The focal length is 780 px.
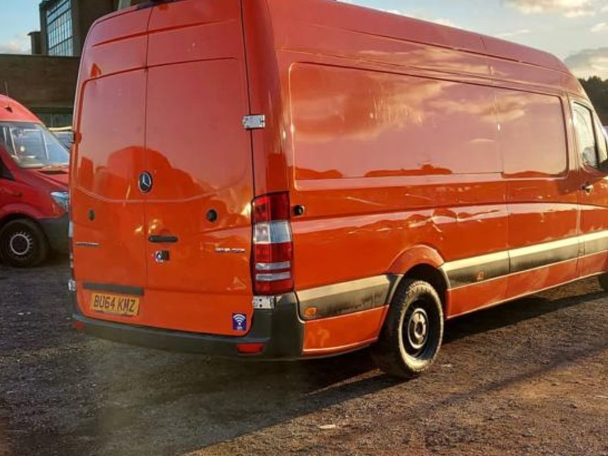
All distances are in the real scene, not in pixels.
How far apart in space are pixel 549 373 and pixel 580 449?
1.51m

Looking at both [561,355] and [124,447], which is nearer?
[124,447]

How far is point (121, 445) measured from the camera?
4467mm

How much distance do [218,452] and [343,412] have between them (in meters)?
0.95

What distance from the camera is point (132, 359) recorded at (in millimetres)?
6305

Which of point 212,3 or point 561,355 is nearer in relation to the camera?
point 212,3

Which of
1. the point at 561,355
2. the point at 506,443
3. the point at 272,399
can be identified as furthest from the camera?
the point at 561,355

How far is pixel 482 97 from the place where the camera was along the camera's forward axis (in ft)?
20.8

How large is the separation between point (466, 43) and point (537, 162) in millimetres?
1336

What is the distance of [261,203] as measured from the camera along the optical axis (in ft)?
14.9

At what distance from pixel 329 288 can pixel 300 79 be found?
1288 mm

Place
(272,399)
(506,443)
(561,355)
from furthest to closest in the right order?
1. (561,355)
2. (272,399)
3. (506,443)

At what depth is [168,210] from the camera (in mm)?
4979

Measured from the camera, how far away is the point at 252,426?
15.5 feet

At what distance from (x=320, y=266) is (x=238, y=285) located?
0.51 meters

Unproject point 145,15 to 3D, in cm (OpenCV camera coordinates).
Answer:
(-104, -139, 519)

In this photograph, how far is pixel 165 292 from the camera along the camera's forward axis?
5034 mm

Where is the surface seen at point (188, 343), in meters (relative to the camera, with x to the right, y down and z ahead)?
(-0.72, 0.73, 4.92)

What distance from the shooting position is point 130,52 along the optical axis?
5253 mm

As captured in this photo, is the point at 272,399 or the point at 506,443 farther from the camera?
the point at 272,399

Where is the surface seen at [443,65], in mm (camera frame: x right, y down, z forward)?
(1071, -1241, 5968)

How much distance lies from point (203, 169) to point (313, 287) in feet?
3.23

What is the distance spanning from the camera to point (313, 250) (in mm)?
4706
